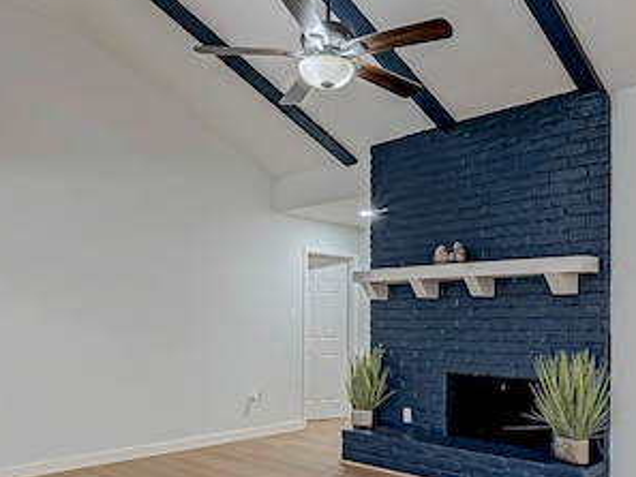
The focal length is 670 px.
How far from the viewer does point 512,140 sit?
505cm

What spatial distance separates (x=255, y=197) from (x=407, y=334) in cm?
237

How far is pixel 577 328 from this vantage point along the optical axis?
15.2 feet

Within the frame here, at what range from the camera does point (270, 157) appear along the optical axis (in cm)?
703

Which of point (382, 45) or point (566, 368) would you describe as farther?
point (566, 368)

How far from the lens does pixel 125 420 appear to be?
6182 millimetres

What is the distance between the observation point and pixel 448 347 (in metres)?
5.50

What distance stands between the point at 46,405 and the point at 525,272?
399 centimetres

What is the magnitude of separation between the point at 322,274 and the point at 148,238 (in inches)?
100

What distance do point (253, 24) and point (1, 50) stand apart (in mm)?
2104

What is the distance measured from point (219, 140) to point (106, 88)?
1196 mm

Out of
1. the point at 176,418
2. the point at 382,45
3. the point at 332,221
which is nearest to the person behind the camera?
the point at 382,45

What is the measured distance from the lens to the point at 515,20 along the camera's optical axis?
420cm

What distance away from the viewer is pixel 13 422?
5576 millimetres

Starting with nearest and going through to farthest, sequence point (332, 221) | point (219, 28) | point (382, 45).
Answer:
point (382, 45) → point (219, 28) → point (332, 221)

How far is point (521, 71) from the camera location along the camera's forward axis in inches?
182

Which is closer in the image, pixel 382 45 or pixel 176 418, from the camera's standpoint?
pixel 382 45

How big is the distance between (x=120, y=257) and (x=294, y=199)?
73.3 inches

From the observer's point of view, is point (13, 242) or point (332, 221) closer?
point (13, 242)

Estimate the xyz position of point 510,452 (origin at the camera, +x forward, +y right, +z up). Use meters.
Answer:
(4.72, 1.40, -1.55)

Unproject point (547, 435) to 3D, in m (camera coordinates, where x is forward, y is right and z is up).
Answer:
(5.19, 1.84, -1.57)

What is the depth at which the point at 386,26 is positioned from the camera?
4644mm

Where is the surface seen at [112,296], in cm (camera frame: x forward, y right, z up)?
(615, -178, -51)
